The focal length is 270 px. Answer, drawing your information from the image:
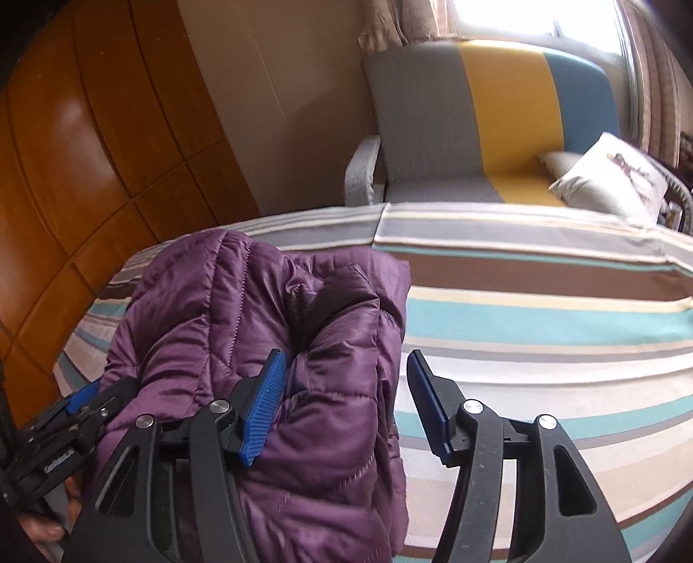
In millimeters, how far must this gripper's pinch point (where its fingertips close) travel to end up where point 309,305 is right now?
43

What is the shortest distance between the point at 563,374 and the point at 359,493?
7.12 inches

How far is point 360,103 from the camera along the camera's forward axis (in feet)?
3.438

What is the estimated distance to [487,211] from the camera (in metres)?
0.320

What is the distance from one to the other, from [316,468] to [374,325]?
7.0 cm

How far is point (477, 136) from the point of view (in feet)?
2.503

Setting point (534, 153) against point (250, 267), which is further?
point (534, 153)

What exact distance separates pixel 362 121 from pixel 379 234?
108.3 cm

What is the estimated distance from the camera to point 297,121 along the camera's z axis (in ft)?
3.886

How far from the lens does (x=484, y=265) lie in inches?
10.02

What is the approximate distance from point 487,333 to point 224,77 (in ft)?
5.479

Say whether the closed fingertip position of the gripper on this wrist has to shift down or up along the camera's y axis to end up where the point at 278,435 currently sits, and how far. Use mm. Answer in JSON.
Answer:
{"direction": "down", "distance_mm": 20}

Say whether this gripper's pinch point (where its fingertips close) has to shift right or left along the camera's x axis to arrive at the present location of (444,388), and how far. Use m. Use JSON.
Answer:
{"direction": "right", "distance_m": 0.033}

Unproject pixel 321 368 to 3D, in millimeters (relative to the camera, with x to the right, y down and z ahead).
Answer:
(-11, 33, 112)

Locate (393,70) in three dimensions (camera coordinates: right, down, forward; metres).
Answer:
(0.172, -0.799, 0.719)

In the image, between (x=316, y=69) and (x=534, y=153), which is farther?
(x=316, y=69)

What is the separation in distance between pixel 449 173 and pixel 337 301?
93.6cm

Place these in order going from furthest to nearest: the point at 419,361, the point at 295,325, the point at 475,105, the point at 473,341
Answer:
the point at 475,105
the point at 473,341
the point at 295,325
the point at 419,361

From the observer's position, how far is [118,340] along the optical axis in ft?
0.502

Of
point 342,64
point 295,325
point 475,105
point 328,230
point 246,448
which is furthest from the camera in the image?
point 342,64

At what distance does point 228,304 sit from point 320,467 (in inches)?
4.26

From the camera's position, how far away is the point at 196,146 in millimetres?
1095

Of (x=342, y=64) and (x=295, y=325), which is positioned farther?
(x=342, y=64)

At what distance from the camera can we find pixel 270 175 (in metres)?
1.458

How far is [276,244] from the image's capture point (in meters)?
0.385

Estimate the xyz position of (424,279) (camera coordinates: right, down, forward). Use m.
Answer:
(0.078, -0.011, 0.260)

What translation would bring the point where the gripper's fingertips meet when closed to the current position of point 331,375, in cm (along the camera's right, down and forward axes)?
(-0.7, -0.2, -2.3)
